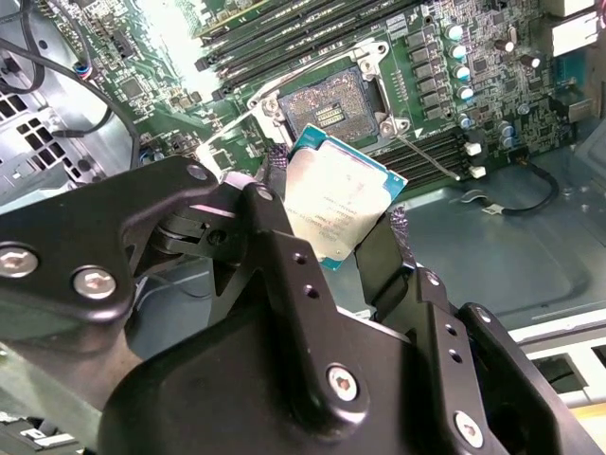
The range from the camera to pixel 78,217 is 0.07 metres.
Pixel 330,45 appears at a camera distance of 0.24 metres.
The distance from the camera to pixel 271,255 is 0.09 metres.
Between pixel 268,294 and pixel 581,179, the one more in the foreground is pixel 268,294.
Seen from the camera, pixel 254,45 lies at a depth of 0.24 metres.
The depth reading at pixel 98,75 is 0.26 metres.
